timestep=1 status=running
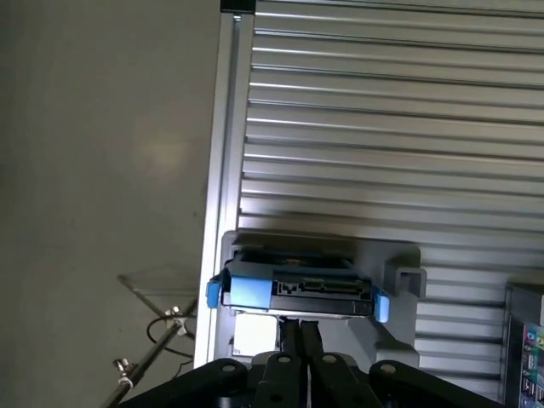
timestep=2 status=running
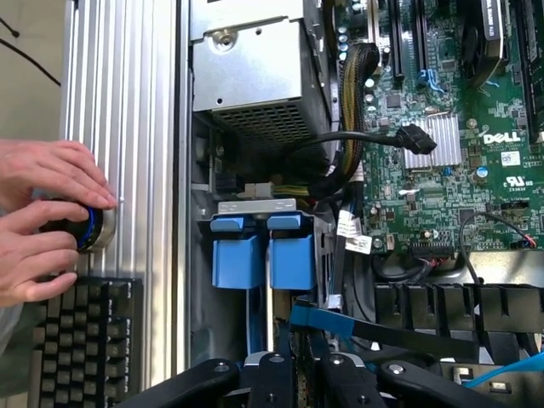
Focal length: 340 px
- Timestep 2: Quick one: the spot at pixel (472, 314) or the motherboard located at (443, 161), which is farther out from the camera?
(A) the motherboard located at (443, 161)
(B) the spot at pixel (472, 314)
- (A)
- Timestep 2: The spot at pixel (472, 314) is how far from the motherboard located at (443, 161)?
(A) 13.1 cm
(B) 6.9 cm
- (A)
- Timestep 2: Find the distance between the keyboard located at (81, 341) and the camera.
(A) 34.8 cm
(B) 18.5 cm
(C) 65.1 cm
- (A)
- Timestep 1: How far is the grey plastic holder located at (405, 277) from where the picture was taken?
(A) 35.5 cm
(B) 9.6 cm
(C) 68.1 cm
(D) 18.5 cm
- (A)
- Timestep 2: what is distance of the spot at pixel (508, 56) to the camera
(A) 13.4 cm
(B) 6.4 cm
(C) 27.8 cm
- (C)
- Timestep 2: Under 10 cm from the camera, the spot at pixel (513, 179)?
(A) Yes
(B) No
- (B)
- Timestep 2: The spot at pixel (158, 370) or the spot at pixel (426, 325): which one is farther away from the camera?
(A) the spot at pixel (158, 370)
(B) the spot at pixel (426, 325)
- (A)
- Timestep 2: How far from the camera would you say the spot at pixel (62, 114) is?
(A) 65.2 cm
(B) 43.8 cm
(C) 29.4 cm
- (B)
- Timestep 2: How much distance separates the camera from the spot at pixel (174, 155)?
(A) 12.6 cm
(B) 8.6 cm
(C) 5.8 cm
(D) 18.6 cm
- (D)
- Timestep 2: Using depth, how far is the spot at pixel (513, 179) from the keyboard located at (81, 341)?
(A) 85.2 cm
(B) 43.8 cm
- (B)
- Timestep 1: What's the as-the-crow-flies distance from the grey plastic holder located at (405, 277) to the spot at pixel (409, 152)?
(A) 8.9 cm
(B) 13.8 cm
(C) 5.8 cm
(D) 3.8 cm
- (B)
